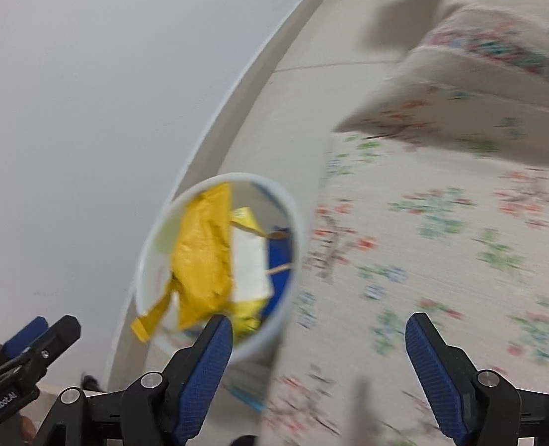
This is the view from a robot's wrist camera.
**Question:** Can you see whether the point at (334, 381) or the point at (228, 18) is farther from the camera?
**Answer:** The point at (228, 18) is the farther one.

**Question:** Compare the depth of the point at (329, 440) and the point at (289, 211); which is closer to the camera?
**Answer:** Should be the point at (329, 440).

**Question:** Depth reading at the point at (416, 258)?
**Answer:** 17.9 centimetres from the camera.

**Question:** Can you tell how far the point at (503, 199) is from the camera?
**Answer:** That's 17.0 centimetres.

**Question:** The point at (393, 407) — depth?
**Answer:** The camera is 14.4 centimetres from the point at (393, 407).

